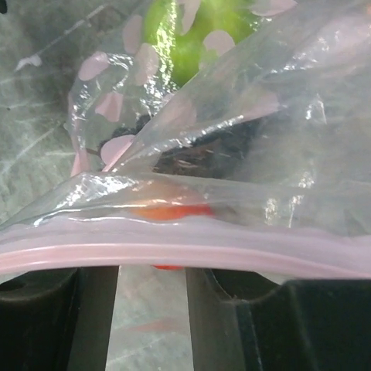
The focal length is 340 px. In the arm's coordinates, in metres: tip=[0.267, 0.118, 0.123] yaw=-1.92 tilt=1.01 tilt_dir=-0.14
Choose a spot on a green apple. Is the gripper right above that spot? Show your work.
Green apple: at (193, 31)
Where the gripper would land: (204, 223)
Error right in the picture ≈ 0.010 m (measured in the arm's xy plane; from this camera angle, the point appears left of the landing spot)
Error up in the picture ≈ 0.114 m
Picture right, in the arm's axes = (cos(yaw), sin(yaw)) = (cos(-1.92), sin(-1.92)) = (-0.342, -0.940)
Picture up, in the arm's axes = (-sin(yaw), cos(yaw)) = (0.940, -0.342)
Move = error right * picture right + error up * picture up = 0.010 * (-0.342, -0.940) + 0.114 * (0.940, -0.342) = (0.104, -0.048) m
Target = tip + move = (0.267, 0.118) + (0.104, -0.048) = (0.371, 0.070) m
Length of the move = sqrt(0.104^2 + (-0.048)^2) = 0.115 m
Lined up (within 0.02 m)? 0.115 >= 0.02, so no
